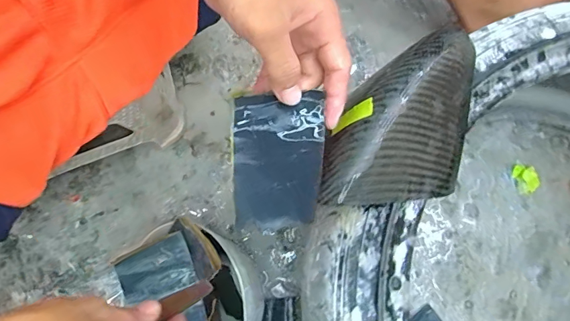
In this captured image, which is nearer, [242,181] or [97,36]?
[242,181]

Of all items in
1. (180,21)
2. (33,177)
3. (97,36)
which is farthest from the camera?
(180,21)

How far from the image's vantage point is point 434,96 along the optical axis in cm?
33.9

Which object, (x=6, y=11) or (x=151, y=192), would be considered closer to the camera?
(x=6, y=11)

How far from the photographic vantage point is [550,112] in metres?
0.593

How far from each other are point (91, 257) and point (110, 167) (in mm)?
125

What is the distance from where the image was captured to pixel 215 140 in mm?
605

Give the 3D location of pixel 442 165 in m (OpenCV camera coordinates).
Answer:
(0.135, 0.005, 0.360)

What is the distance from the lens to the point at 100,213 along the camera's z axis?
574 millimetres

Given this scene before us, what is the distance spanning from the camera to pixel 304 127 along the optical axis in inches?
12.49

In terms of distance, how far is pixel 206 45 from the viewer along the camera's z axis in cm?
62.2

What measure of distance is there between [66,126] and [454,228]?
498 mm

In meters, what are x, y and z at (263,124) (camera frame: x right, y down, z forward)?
(-0.017, -0.027, 0.320)

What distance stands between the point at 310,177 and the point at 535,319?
430 millimetres

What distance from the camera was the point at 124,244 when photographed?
0.563 meters

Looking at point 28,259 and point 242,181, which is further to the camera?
point 28,259

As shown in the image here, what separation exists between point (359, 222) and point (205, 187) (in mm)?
295

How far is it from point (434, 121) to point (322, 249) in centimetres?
14.7

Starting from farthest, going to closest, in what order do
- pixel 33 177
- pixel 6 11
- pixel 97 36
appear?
pixel 33 177, pixel 97 36, pixel 6 11

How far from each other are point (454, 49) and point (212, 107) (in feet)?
1.192

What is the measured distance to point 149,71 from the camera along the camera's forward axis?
0.461 meters

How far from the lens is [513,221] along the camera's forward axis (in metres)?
0.582

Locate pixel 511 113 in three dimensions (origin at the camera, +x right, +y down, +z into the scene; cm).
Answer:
(32.3, -6.7, 60.1)
